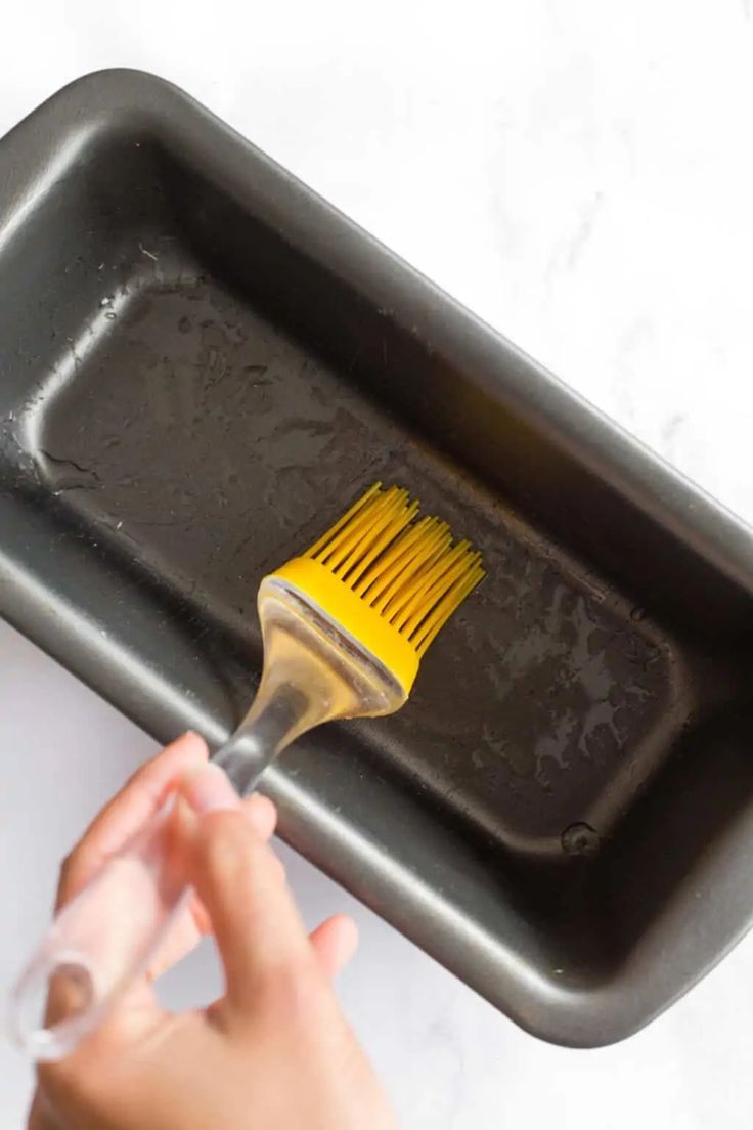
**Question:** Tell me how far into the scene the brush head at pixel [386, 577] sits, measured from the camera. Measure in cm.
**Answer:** That's 52.3 cm.

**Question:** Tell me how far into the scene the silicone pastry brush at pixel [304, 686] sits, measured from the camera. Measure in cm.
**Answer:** That's 50.5 cm.

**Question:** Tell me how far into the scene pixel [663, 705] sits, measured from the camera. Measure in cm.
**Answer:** That's 54.5 cm.

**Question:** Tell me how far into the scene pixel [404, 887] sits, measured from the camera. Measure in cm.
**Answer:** That's 47.8 cm.

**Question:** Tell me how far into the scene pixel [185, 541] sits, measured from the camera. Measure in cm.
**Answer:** That's 55.5 cm.

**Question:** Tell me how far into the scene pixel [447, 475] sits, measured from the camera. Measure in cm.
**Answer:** That's 55.9 cm.

